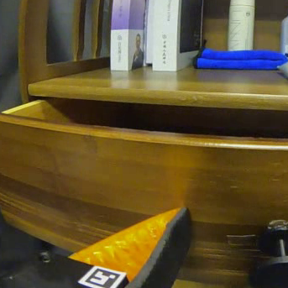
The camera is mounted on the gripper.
**Is it more than 0.25 m from the camera to the surface at (232, 201)? (Y/N)**
N

**is the surface at (56, 243) behind the surface at (274, 211) depth-wise
(Y/N)**
Y

**Compare the depth of the surface at (205, 80) and the wooden drawer at (258, 186); which is closer to the camera?**
wooden drawer at (258, 186)

**depth from camera for the surface at (271, 93)
(Unit: m) Digits only.**
0.20

**How far away from the viewer does the surface at (159, 48) sit? (Unit: m) Digits only.**
0.35

**Could you estimate how far the surface at (187, 66) is from the camera? (Unit: m) Digits only.**
0.40

